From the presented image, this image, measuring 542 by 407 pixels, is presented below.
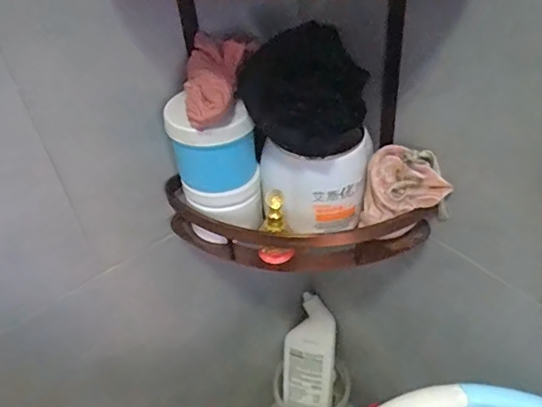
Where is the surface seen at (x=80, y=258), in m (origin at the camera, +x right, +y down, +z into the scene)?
(-0.210, 0.061, 0.549)

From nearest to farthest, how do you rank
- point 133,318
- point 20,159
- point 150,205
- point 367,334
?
point 20,159, point 150,205, point 133,318, point 367,334

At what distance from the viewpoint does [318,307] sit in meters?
0.871

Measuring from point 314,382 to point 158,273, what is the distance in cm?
40.5

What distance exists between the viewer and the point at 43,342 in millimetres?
572

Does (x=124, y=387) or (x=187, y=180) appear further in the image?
(x=124, y=387)

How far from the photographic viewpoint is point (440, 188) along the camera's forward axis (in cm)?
49.3

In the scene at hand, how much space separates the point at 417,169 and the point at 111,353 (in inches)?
17.88

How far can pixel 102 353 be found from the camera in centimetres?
64.6

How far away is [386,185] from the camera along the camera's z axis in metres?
0.480

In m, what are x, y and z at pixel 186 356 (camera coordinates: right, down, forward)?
(-0.132, 0.238, 0.780)

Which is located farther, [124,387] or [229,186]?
[124,387]

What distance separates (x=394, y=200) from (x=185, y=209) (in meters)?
0.222

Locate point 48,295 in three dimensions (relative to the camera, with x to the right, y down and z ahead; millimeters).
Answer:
(-242, 99, 542)

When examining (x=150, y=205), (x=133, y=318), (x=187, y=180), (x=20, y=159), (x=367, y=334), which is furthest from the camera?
(x=367, y=334)

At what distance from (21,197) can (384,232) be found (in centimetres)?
35.3

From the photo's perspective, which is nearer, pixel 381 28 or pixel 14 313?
pixel 381 28

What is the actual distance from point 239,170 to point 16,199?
8.43 inches

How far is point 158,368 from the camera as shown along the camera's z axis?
75.0cm

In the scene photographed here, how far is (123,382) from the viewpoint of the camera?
2.315 feet

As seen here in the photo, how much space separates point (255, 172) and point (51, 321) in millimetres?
287

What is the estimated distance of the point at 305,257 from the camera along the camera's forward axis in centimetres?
52.4

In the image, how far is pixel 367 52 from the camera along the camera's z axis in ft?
1.584
